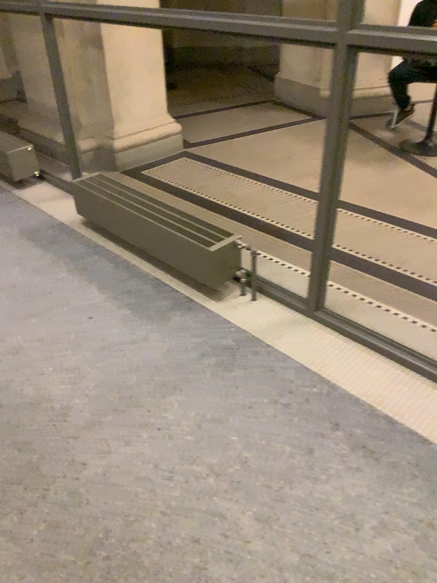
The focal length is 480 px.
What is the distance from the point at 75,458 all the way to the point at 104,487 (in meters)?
0.16

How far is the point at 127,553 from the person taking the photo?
133cm

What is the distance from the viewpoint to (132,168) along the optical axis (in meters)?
3.80

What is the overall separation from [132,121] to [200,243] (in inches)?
81.2

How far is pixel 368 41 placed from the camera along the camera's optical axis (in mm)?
1493

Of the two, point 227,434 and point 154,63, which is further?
point 154,63

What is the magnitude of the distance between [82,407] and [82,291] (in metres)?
0.78

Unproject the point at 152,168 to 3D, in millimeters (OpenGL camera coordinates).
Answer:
(-514, 922, -3816)

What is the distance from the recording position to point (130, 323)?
2184mm

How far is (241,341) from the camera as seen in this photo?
6.77 feet

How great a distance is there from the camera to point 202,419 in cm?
172

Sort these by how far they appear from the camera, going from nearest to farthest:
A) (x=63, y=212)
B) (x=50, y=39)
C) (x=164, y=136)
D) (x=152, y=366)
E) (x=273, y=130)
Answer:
(x=152, y=366), (x=50, y=39), (x=63, y=212), (x=164, y=136), (x=273, y=130)

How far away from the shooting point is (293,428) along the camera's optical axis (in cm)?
168

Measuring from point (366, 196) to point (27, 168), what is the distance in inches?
94.9

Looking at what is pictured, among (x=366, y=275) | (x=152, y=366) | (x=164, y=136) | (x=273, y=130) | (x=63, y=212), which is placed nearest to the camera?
(x=152, y=366)

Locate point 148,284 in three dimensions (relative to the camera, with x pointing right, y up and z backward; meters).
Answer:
(-0.35, 0.00, -2.44)

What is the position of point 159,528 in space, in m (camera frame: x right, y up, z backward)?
(-0.17, -0.70, -1.38)

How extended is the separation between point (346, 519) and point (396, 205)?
2322 millimetres

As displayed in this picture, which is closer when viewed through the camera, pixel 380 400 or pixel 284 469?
pixel 284 469

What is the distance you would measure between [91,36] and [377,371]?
3127mm

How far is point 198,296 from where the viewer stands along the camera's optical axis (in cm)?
234

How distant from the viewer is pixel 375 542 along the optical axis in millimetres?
1343

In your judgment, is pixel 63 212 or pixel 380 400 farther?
pixel 63 212
